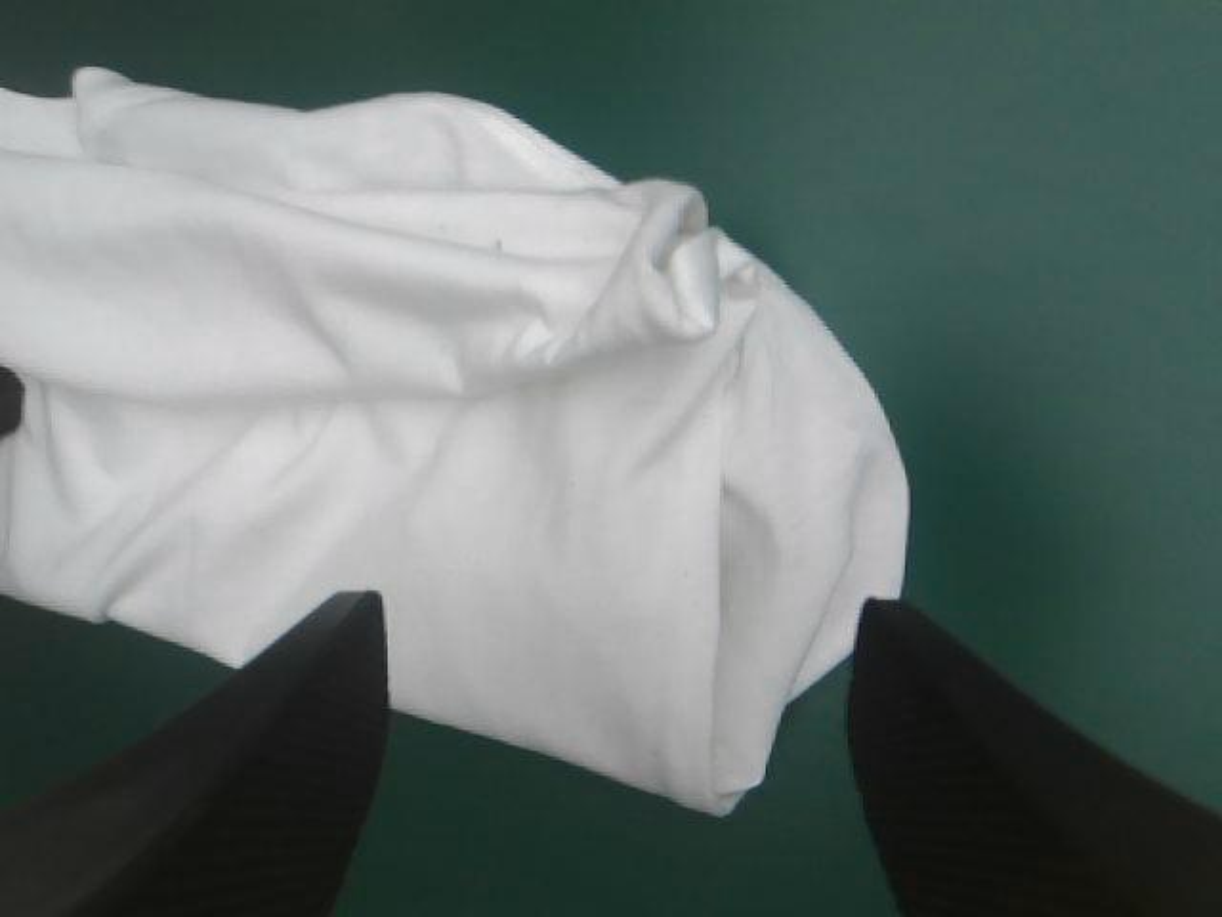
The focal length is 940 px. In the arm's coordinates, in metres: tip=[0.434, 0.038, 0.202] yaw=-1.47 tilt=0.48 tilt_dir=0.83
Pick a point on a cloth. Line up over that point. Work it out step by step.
Cloth: pixel (367, 344)
Where the gripper would land: (753, 551)
Error right in the image ≈ -0.094 m
Error up in the image ≈ 0.047 m
Image right, in the arm's axes = (cos(yaw), sin(yaw)) = (cos(-1.47), sin(-1.47)) = (0.101, -0.995)
Image up, in the arm's axes = (-sin(yaw), cos(yaw)) = (0.995, 0.101)
Move = error right · image right + error up · image up = -0.094 · (0.101, -0.995) + 0.047 · (0.995, 0.101) = (0.037, 0.098) m
New position = tip + move = (0.434, 0.038) + (0.037, 0.098) = (0.471, 0.136) m
Distance to move = √(0.037² + 0.098²) = 0.105 m
Lined up to begin with (within 0.02 m)? 0.105 ≥ 0.02, so no
